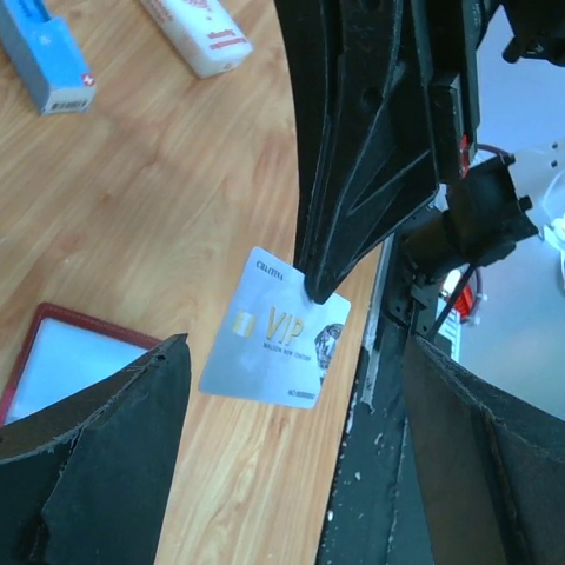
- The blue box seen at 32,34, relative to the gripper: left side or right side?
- For the blue box seen at 32,34, it's left.
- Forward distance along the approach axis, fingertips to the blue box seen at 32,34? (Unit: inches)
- 11.4 in from the fingertips.
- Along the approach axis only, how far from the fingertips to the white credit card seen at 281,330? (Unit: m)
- Still 0.033 m.
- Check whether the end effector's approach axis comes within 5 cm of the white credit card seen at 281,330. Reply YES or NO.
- YES
